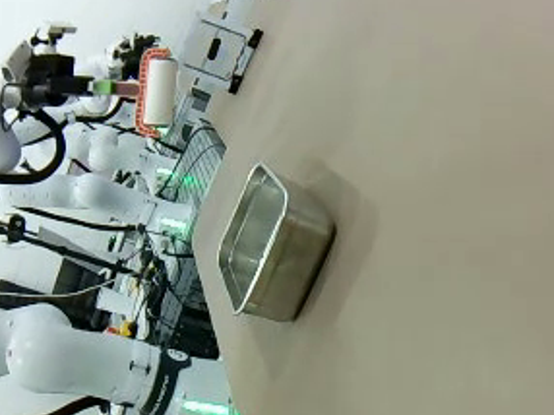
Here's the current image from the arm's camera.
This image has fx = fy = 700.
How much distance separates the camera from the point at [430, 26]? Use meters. Depth: 0.620 meters.
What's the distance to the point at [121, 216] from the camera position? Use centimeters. The camera is 224.5 centimeters from the point at [121, 216].
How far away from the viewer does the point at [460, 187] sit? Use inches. 18.4 inches.
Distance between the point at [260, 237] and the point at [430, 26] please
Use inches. Estimated: 12.2 inches.
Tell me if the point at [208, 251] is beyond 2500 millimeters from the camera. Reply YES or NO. NO.
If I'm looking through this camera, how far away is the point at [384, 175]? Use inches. It's roughly 23.3 inches from the lens.
